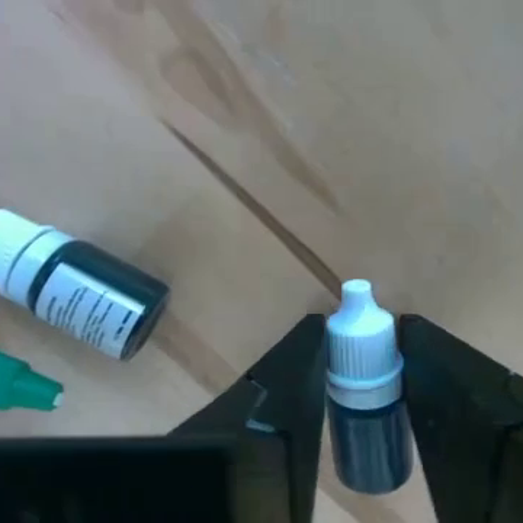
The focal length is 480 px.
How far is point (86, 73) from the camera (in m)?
0.10
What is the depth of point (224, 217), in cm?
10.6
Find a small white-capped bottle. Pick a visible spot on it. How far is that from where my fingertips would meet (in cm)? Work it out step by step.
Where the fingertips would meet: pixel (374, 341), depth ≈ 10.9 cm
Small white-capped bottle: pixel (83, 289), depth ≈ 9.7 cm
Forward = object depth - fingertip depth = 9.7 - 10.9 = -1.2 cm
Right of the fingertips ≈ -6.1 cm
Down from the fingertips ≈ -1.3 cm
Distance = √(forward² + right² + down²) = √((-1.2)² + (-6.1)² + (-1.3)²) = 6.4 cm
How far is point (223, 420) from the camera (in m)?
0.06
